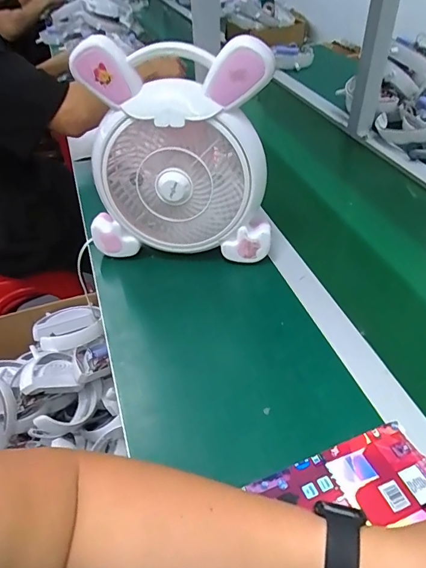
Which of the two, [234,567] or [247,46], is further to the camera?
[247,46]

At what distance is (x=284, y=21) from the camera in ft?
4.122

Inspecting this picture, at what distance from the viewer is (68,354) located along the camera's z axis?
33.13 inches

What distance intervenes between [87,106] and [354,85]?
0.521 metres

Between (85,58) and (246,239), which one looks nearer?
(85,58)

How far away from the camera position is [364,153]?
95.8 centimetres

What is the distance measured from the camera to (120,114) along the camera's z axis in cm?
50.0

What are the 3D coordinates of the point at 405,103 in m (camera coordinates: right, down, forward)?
(0.401, -0.377, 0.884)

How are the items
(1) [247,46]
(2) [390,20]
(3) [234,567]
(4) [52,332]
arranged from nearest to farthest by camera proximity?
(3) [234,567] → (1) [247,46] → (2) [390,20] → (4) [52,332]

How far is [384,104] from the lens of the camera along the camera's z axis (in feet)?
2.897

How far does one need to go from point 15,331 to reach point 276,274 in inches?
25.96

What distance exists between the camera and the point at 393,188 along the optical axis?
1.015 meters

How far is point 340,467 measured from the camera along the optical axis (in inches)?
15.32

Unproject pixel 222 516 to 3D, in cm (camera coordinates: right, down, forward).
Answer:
(0.7, 16.5, 30.2)

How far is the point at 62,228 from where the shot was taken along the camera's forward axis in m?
1.134

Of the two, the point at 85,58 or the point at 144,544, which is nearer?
the point at 144,544

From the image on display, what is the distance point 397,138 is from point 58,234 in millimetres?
849

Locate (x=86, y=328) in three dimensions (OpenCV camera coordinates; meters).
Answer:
(-0.255, 0.091, 0.858)

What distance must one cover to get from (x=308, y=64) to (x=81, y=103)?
2.463ft

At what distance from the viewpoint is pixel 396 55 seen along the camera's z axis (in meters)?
0.849

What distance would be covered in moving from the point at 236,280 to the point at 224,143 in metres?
0.183

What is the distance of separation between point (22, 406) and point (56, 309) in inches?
9.73

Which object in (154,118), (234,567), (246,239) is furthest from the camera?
(246,239)
